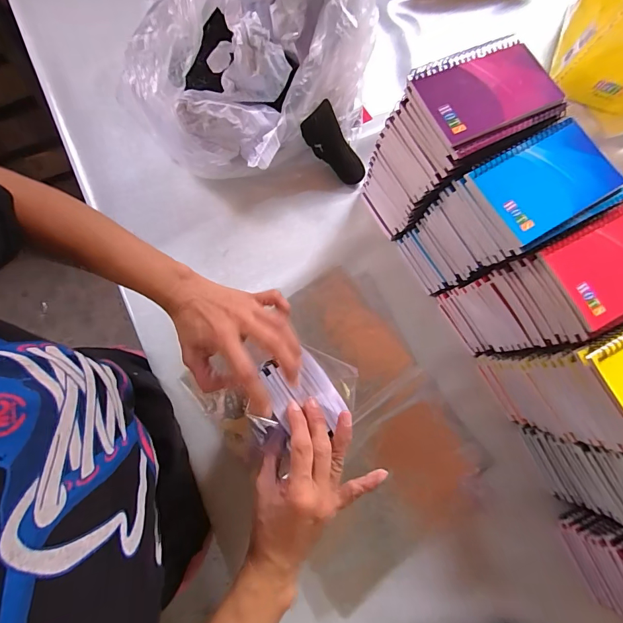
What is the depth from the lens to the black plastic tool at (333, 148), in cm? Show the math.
Edge pixels: (315, 108), (356, 186)
True span across the line of sight ≈ 12.7 cm
Apparent span = √((356 − 315)² + (186 − 108)²) = 88 px
Focal length ≈ 370 px
Distance from the camera = focal length × true span ÷ apparent span = 370 × 12.7 ÷ 88 = 53.4 cm
